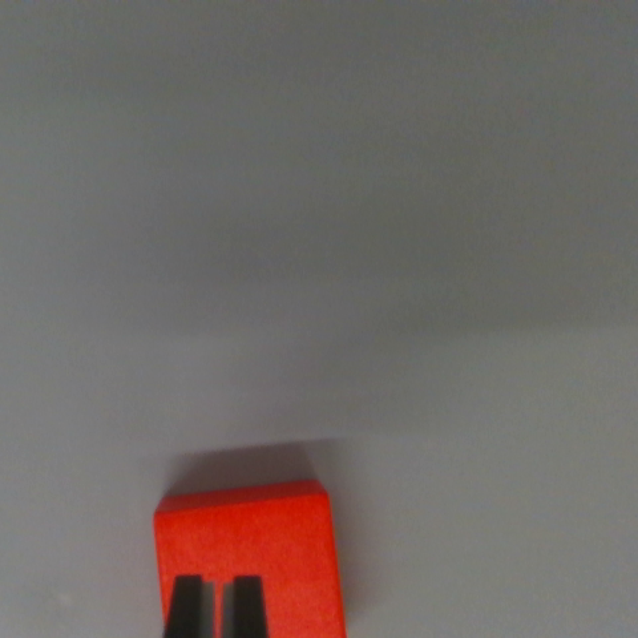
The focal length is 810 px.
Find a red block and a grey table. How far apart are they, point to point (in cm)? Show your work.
Red block: at (247, 558), depth ≈ 20.2 cm
Grey table: at (189, 239), depth ≈ 22.2 cm
Difference in the image plane ≈ 8.3 cm
Depth difference = 22.2 − 20.2 = 2.0 cm
Straight-line distance = √(difference in the image plane² + depth difference²) = √(8.3² + 2.0²) = 8.5 cm
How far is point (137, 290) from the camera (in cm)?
22.2
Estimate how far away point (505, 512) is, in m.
0.22
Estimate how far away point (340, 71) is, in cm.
22.2
